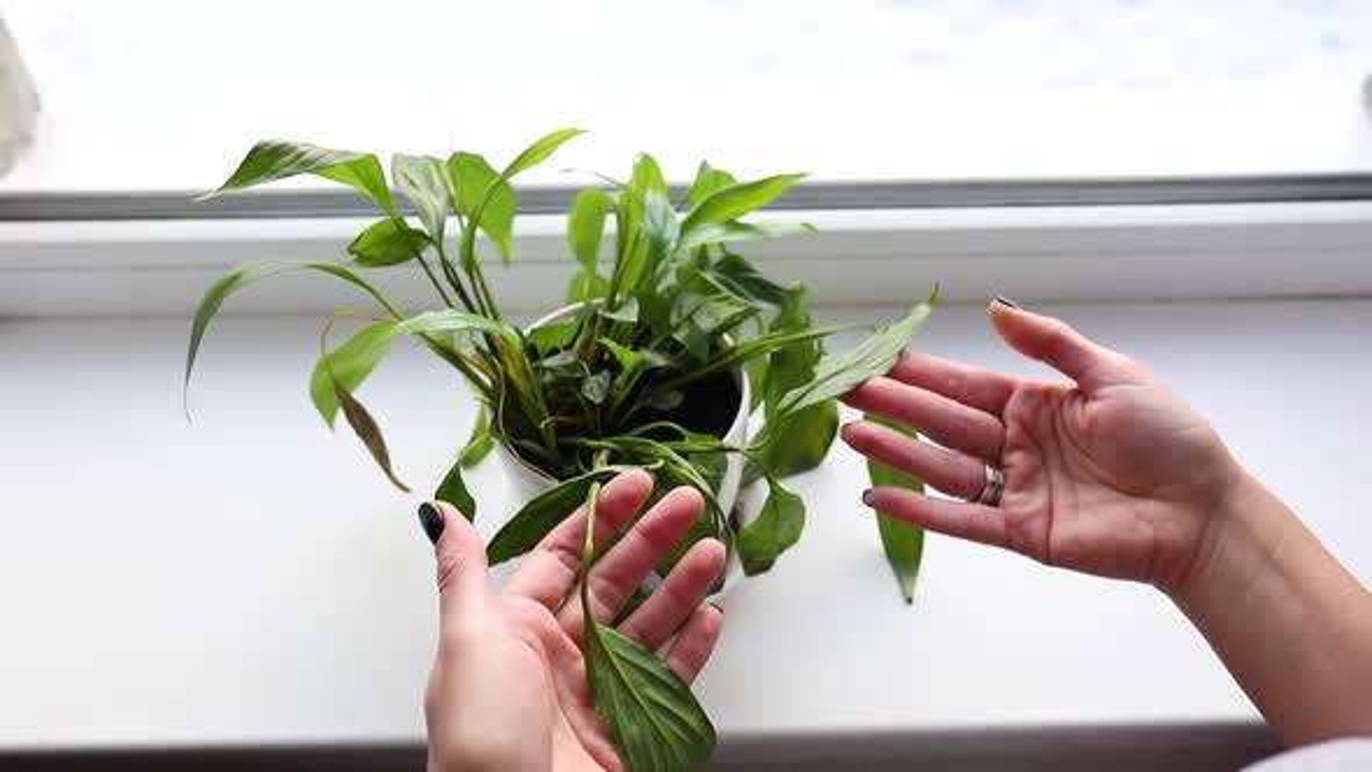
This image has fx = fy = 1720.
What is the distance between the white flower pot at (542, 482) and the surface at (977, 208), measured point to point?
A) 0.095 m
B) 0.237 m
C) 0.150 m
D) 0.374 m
D) 0.374 m
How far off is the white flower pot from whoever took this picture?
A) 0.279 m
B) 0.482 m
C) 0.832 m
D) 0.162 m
C) 0.832 m
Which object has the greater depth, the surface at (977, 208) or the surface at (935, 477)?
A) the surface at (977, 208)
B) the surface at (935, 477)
A) the surface at (977, 208)
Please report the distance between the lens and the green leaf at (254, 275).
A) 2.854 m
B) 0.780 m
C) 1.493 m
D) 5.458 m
B) 0.780 m
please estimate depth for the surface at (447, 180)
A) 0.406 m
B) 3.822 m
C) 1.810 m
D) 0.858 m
D) 0.858 m
